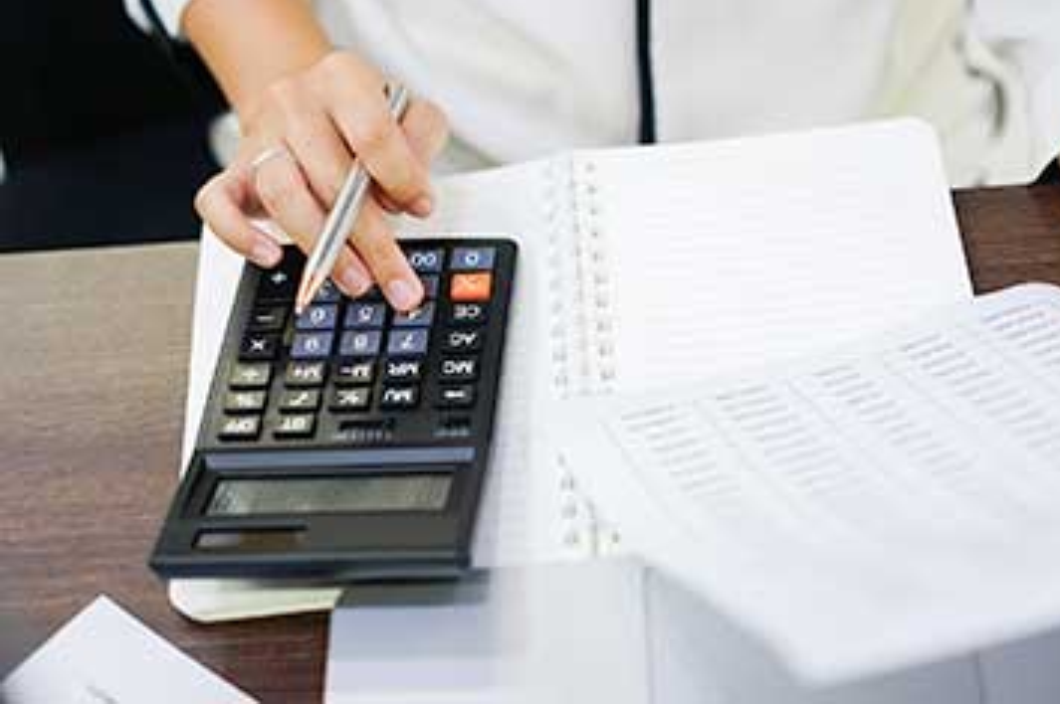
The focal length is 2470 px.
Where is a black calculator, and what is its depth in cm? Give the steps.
Location: (347, 428)
Opposite edges: (180, 577), (515, 246)
Size in the image = √((515 − 180)² + (577 − 246)²) = 471 px
Physical size ≈ 16.6 cm
Depth = focal length × physical size ÷ size in the image = 2470 × 16.6 ÷ 471 = 87.1 cm
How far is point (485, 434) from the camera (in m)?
0.869
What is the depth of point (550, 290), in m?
0.931
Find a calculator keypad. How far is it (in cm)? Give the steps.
Location: (365, 356)
Opposite edges: (216, 398), (503, 317)
Size in the image = √((503 − 216)² + (398 − 317)²) = 298 px
Physical size ≈ 10.8 cm
Depth = focal length × physical size ÷ size in the image = 2470 × 10.8 ÷ 298 = 89.5 cm
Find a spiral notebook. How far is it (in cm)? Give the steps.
Location: (649, 293)
Opposite edges: (171, 586), (936, 162)
Size in the image = √((936 − 171)² + (586 − 162)²) = 875 px
Physical size ≈ 33.0 cm
Depth = focal length × physical size ÷ size in the image = 2470 × 33.0 ÷ 875 = 93.2 cm
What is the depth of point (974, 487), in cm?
78.2
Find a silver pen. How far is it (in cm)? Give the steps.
Location: (341, 216)
Opposite edges: (297, 311), (404, 88)
Size in the image = √((404 − 297)² + (311 − 88)²) = 247 px
Physical size ≈ 9.2 cm
Depth = focal length × physical size ÷ size in the image = 2470 × 9.2 ÷ 247 = 92.0 cm
